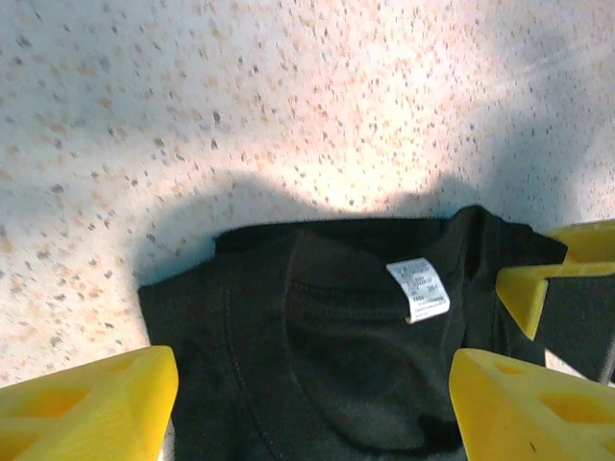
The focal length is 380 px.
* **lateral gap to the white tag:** right: 0.047 m
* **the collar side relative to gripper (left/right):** right
